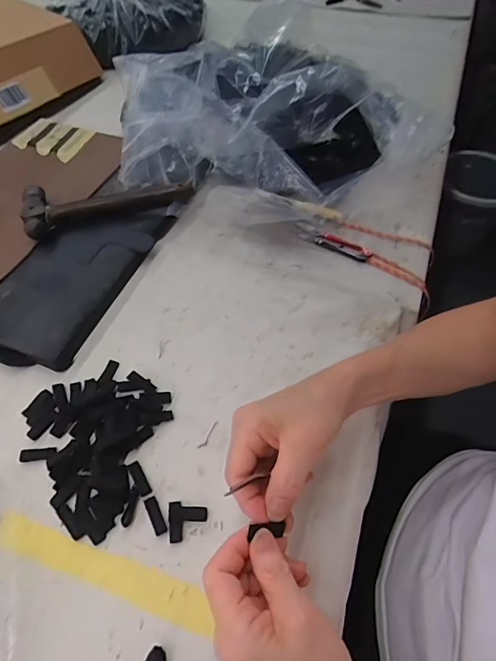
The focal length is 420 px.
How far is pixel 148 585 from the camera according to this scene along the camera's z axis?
0.304 metres

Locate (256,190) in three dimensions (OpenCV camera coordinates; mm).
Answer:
(11, -183, 556)

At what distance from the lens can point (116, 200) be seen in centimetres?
50.1

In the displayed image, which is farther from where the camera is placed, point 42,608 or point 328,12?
point 328,12

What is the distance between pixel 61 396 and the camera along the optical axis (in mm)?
387

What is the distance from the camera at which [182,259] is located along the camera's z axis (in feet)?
1.620

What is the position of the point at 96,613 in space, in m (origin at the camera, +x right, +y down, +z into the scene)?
(-0.106, 0.197, 0.296)

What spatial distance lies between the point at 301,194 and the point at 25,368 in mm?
381

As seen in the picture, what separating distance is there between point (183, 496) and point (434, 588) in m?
0.228

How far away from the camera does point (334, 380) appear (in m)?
0.302

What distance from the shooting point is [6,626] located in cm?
28.9

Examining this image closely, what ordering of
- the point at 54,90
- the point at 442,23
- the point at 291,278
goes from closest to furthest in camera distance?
1. the point at 291,278
2. the point at 54,90
3. the point at 442,23

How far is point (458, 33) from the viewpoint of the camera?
0.864 metres

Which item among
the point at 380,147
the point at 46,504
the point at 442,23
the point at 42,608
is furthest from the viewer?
the point at 442,23

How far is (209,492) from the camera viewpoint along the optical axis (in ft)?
1.112

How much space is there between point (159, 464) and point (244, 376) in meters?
0.108

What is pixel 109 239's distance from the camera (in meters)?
0.489

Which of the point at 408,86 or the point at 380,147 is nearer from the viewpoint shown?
the point at 380,147

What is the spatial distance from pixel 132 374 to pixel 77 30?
0.675 meters

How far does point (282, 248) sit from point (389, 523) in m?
0.332

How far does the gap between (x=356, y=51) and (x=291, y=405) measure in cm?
85.1

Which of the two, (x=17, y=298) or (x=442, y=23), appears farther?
(x=442, y=23)

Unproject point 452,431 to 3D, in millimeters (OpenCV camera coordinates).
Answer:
(267, 132, 556)
